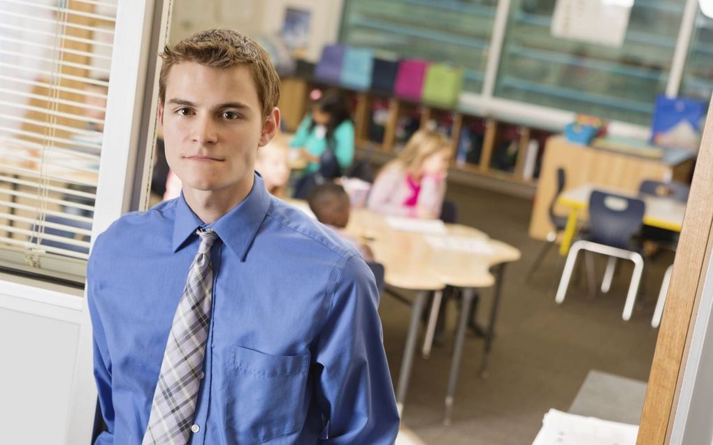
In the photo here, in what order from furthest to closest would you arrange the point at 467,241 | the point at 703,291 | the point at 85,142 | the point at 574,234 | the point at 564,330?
the point at 574,234 > the point at 564,330 > the point at 467,241 > the point at 85,142 > the point at 703,291

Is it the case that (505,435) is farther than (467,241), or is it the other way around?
(467,241)

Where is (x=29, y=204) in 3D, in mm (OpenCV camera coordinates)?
(-871, -48, 2295)

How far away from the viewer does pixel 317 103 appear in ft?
22.1

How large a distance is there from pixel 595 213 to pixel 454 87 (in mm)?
4592

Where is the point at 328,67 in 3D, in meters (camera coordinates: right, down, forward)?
(-0.36, -1.96, 10.88)

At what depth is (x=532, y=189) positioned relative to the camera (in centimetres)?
1005

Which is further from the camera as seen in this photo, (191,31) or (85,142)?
(191,31)

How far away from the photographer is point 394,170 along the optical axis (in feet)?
18.1

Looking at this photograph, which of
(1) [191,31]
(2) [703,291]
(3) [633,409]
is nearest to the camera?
(2) [703,291]

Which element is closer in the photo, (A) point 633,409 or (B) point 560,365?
(A) point 633,409

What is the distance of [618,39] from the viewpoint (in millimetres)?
10141

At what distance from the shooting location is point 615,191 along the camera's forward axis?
7227mm

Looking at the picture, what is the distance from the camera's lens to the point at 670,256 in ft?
28.0

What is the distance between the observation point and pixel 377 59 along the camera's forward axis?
10.8 metres

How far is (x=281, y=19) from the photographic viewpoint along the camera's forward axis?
11.3 m

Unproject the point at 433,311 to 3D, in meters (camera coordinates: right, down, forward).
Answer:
(0.44, 0.51, 5.00)

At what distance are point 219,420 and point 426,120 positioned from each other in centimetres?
911

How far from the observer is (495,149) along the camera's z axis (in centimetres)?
1037

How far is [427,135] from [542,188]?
312cm

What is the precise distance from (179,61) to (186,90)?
0.06 metres

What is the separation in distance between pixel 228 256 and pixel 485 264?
3134 millimetres

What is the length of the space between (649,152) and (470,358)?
420 centimetres
